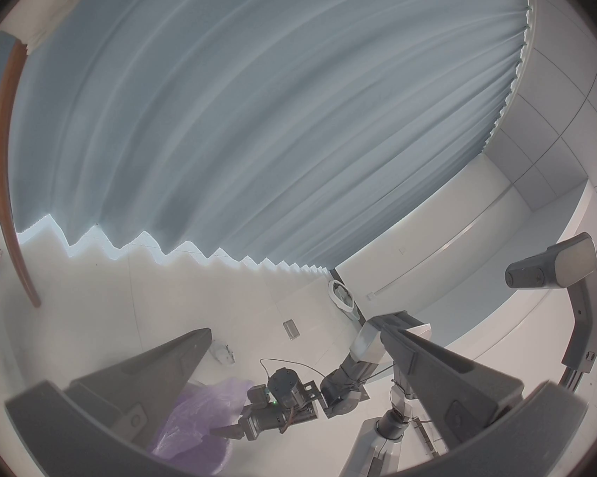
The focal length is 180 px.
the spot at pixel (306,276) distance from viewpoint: 70.3 in.
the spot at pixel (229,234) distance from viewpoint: 31.1 in.
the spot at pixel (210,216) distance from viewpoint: 29.0 in.
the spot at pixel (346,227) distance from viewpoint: 56.2 in.
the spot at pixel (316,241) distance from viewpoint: 54.7 in.
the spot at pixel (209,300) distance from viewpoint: 29.2 in.
